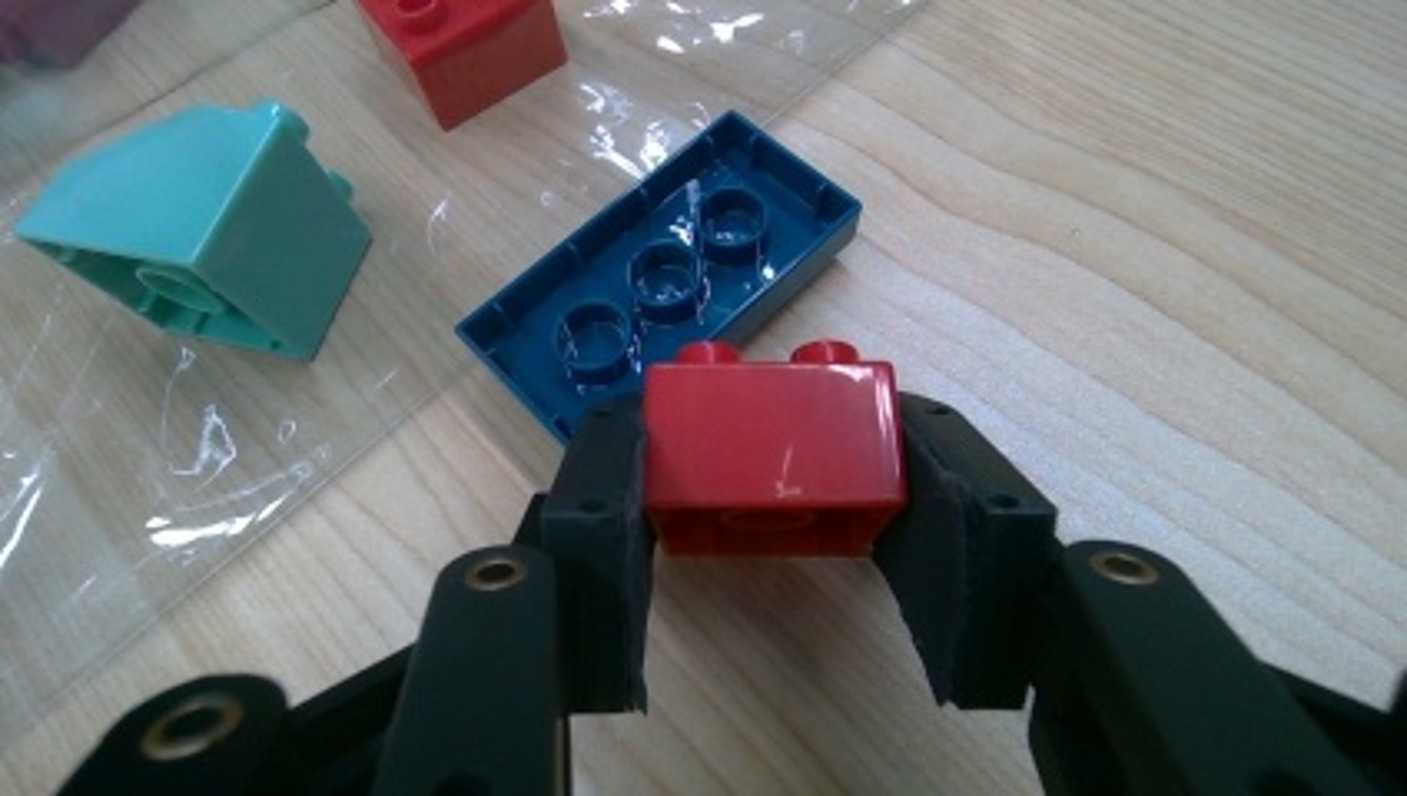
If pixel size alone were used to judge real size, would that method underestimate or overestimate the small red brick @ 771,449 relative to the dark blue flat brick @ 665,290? overestimate
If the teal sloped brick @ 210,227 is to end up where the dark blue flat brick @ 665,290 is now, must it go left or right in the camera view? right
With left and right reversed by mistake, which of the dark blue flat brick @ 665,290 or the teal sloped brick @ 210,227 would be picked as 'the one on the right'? the teal sloped brick
